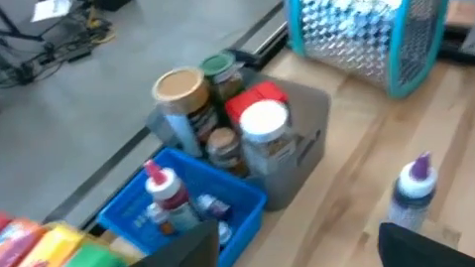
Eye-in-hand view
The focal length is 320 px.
> Determine whether the snack boxes at column 29, row 260 is positioned to the right of the gripper in the frame.
no
> in the cam frame, jaws up or down toward the snack boxes at column 29, row 260
Down, in the image.
